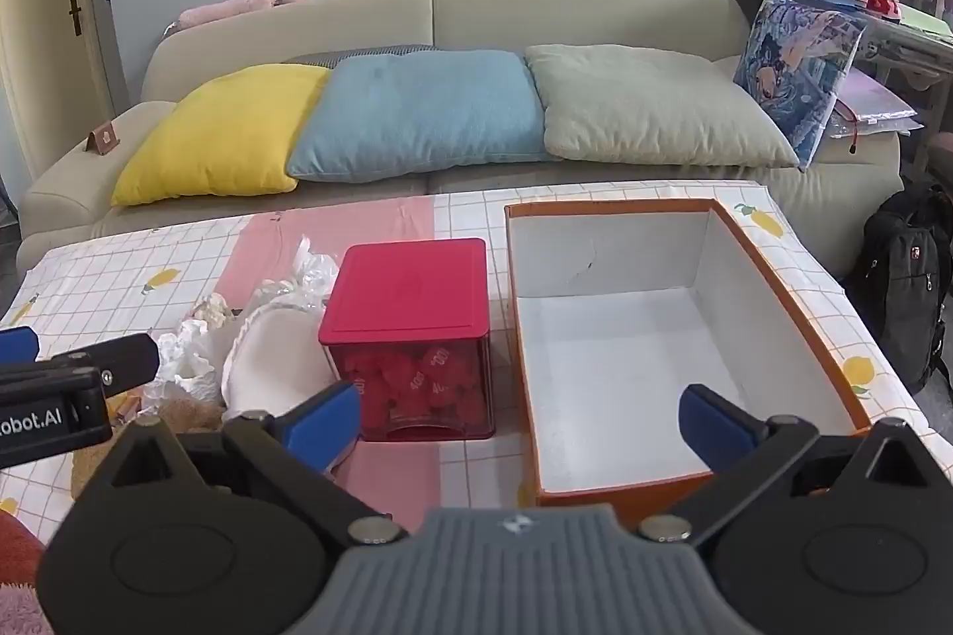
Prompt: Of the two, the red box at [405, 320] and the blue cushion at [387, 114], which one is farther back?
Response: the blue cushion

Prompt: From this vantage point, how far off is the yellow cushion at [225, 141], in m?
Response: 0.712 m

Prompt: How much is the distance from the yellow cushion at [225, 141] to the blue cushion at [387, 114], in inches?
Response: 11.4 in

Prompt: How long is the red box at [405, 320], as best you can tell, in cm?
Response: 16.2 cm

